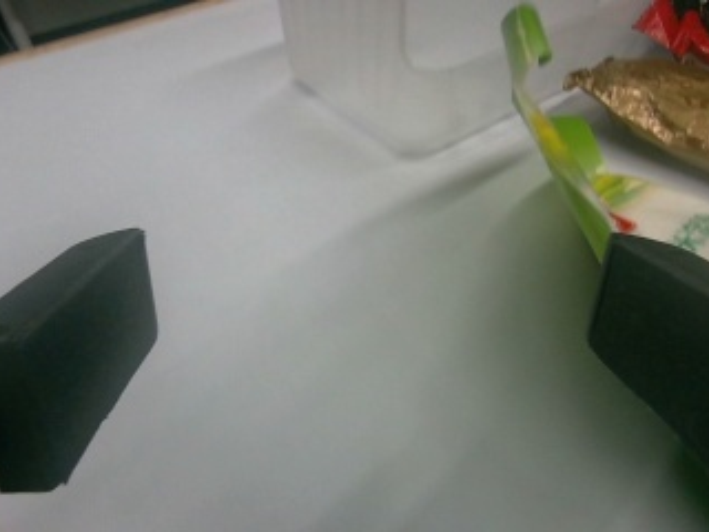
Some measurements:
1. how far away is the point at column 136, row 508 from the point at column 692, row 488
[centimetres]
16.4cm
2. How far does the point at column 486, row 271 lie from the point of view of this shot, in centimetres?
20.4cm
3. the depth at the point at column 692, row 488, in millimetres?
145mm
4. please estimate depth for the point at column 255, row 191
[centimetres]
23.8cm
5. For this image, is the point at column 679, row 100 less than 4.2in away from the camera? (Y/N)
N
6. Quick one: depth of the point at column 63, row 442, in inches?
2.6in
